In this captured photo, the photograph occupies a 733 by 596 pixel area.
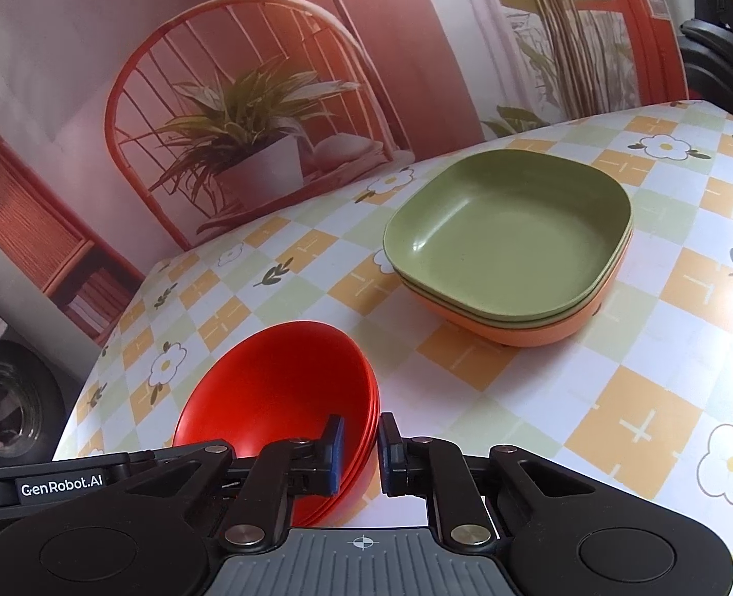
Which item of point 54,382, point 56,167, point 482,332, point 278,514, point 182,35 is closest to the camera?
point 278,514

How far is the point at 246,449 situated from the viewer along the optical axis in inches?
6.65

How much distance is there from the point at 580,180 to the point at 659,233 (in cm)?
7.6

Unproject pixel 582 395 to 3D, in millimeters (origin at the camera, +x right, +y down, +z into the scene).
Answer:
(121, 52, 185)

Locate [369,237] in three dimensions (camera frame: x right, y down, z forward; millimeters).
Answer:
(3, -58, 366)

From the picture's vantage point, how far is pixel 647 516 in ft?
0.158

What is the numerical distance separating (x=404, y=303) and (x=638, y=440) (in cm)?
18.9

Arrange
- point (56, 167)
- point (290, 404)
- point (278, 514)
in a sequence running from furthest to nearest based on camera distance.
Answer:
point (56, 167) → point (290, 404) → point (278, 514)

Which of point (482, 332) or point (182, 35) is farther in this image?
point (182, 35)

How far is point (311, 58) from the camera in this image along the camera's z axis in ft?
1.547

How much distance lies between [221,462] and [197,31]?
56.6 cm

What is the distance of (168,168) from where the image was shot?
0.556m

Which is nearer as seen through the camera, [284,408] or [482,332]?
[284,408]

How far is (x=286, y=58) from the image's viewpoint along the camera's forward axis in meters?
0.467

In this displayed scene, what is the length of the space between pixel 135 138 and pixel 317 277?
429mm

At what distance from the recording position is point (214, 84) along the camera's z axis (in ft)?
1.558

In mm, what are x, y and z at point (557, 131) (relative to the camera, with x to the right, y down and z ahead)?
(229, -204, 391)

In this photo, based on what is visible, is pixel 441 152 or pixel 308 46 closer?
pixel 308 46

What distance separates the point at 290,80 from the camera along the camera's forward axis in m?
0.492

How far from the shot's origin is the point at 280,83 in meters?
0.493

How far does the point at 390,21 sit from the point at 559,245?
415 mm

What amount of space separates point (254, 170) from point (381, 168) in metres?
0.206

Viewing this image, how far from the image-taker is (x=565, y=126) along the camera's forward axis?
393mm
